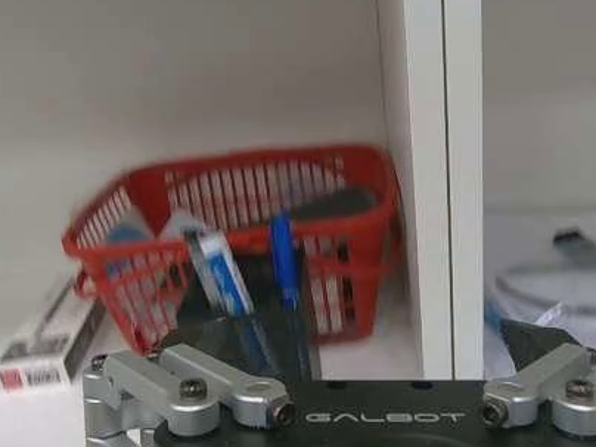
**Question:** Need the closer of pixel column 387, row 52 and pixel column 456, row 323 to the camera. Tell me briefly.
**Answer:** Pixel column 456, row 323 sits closer.

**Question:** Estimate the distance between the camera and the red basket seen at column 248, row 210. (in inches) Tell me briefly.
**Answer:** 22.5 inches or so.

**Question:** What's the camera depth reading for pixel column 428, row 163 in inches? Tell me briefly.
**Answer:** Maybe 12.1 inches.

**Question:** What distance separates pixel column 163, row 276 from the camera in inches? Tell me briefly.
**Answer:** Somewhere near 16.6 inches.

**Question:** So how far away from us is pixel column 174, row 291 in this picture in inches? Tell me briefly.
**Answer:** 16.8 inches, roughly.

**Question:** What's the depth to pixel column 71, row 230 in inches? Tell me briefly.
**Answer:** About 17.4 inches.

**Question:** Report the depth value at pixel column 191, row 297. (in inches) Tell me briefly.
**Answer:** That's 14.0 inches.

